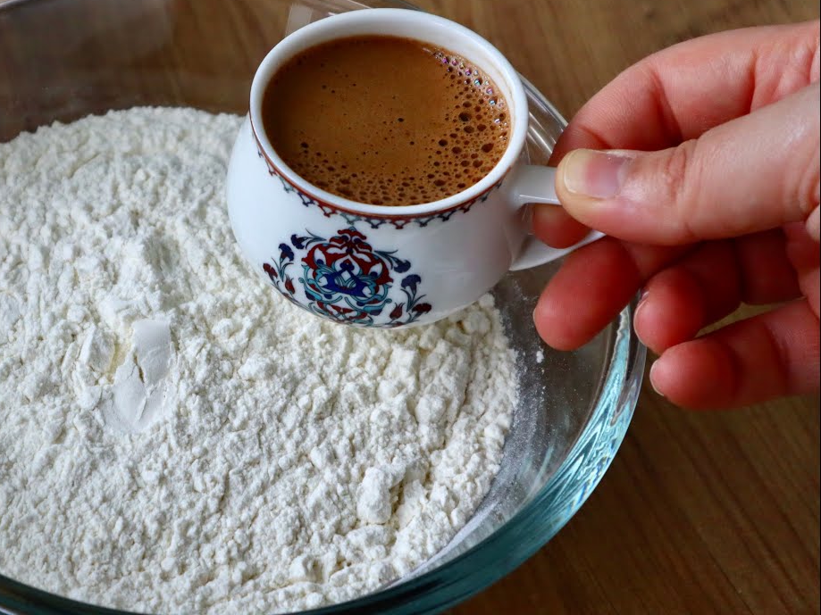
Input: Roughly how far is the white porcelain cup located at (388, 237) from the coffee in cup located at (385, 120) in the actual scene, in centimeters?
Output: Roughly 3.2cm.
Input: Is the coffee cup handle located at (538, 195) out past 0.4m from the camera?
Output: No
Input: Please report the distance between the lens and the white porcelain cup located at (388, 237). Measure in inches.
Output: Looks like 13.2in.
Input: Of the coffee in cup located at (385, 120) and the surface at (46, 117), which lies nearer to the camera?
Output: Pretty sure it's the coffee in cup located at (385, 120).
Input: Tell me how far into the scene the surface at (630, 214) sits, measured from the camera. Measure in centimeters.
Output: Estimated at 33.3cm.
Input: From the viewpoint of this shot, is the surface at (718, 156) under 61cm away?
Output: Yes
